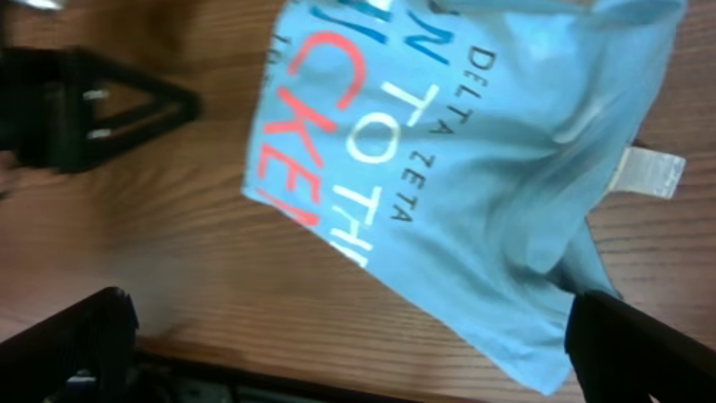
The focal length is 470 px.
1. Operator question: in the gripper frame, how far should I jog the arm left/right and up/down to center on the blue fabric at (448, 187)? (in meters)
Right: 0.061 m, down: 0.077 m.
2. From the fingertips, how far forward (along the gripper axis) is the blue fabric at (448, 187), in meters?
0.185 m.
